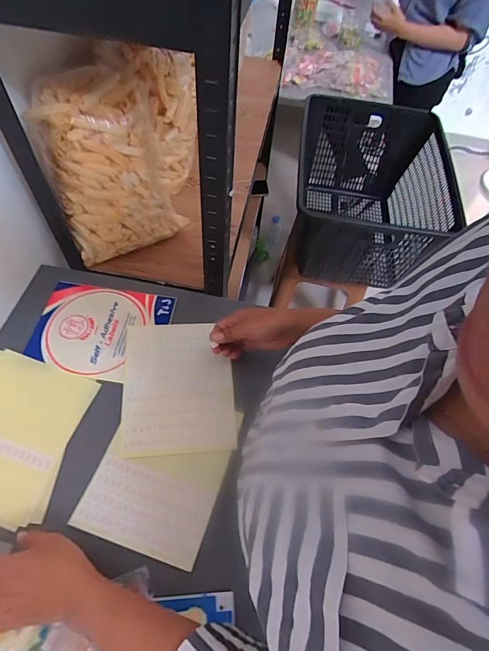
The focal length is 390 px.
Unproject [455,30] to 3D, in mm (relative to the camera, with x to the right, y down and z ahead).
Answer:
(663, -927, 1212)

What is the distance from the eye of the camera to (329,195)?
1.36 metres

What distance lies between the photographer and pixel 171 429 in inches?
21.35

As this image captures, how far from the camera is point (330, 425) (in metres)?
0.27

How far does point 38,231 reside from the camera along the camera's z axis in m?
0.64

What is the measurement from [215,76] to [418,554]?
1.435 ft

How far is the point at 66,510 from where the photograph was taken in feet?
1.60

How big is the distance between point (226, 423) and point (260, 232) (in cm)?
120.5

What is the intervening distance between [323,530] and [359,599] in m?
0.04

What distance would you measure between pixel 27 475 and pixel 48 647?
0.617ft

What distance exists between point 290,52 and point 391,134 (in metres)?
0.42

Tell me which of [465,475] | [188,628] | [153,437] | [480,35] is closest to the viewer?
[465,475]

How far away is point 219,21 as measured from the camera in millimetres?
356

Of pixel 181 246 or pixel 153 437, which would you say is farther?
pixel 181 246

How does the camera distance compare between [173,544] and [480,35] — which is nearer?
[173,544]

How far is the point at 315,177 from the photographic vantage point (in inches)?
52.17

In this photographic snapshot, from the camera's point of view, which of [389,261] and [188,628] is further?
[389,261]

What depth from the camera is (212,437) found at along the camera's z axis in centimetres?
53.3

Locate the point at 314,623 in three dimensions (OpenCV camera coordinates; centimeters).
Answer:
(3.7, 15.7, 20.3)

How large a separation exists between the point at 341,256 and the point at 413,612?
0.93 meters

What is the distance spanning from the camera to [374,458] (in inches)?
9.11

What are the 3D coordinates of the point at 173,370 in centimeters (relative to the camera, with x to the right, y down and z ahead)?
(-10.9, 6.9, 58.9)

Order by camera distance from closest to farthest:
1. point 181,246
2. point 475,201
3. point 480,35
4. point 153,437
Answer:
point 153,437 → point 181,246 → point 480,35 → point 475,201
